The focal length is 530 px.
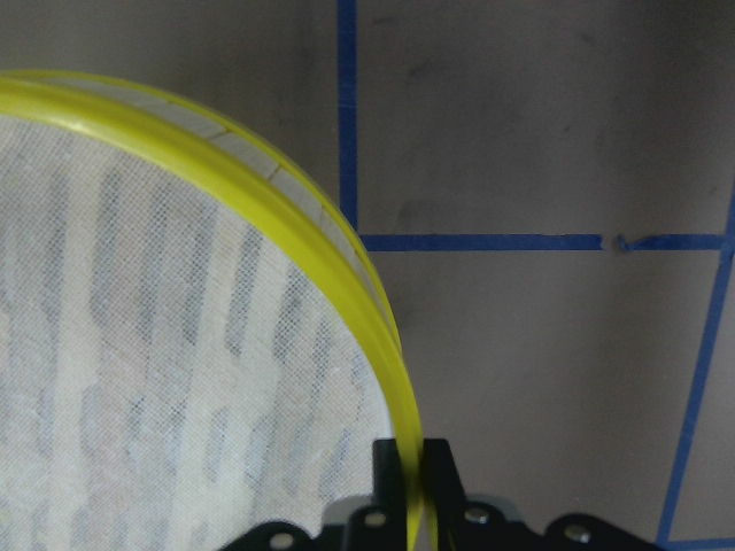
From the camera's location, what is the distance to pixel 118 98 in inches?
4.67

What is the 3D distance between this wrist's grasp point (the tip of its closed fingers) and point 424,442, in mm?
15

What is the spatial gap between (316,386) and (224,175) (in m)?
0.086

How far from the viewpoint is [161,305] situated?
0.169 metres

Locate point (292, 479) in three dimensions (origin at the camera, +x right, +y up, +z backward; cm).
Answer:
(-3.0, -7.4, -19.1)

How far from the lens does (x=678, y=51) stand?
295 mm

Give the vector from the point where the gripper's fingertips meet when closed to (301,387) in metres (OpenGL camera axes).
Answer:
(-0.035, 0.022, -0.018)

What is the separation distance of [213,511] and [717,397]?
1.124ft

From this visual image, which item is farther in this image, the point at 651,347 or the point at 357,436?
the point at 651,347

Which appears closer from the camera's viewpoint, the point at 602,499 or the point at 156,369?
the point at 156,369

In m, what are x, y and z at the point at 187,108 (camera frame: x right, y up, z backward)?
(-0.048, 0.042, -0.137)

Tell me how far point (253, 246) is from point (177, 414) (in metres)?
0.068

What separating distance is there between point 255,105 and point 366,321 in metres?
0.195

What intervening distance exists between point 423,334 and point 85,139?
229 mm

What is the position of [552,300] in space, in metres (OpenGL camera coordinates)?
(0.112, -0.018, -0.334)

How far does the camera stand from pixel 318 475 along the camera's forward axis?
190 millimetres

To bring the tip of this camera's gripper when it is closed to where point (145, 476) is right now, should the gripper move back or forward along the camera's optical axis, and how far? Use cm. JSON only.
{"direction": "forward", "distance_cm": 3.0}

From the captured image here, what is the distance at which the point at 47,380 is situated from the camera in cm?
17.6

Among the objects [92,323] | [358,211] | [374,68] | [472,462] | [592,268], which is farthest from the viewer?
[472,462]

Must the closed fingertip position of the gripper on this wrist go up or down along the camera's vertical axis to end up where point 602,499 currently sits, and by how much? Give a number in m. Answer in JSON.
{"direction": "down", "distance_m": 0.106}

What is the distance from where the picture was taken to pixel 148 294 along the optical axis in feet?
0.550

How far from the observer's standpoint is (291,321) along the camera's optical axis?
0.170 metres

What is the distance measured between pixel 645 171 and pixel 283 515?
272mm

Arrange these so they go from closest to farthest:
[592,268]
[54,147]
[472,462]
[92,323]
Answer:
1. [54,147]
2. [92,323]
3. [592,268]
4. [472,462]

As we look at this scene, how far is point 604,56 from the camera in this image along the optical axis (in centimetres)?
29.2

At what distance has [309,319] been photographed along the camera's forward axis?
169mm

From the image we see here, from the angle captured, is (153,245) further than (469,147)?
No
